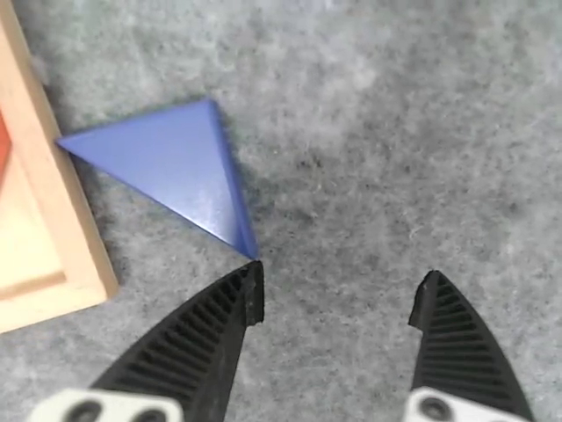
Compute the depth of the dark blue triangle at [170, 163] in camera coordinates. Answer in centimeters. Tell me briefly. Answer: The distance between the lens and the dark blue triangle at [170, 163] is 12 cm.
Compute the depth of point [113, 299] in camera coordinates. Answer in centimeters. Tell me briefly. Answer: The distance between the lens and point [113, 299] is 13 cm.
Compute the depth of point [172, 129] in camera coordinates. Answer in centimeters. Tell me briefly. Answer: The distance between the lens and point [172, 129] is 12 cm.
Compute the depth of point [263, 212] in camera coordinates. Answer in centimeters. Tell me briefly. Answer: The distance between the lens and point [263, 212] is 13 cm.
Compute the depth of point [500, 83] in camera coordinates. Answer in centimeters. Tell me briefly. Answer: The distance between the lens and point [500, 83] is 12 cm.
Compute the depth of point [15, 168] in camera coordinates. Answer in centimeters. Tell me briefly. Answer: The distance between the lens and point [15, 168] is 12 cm.
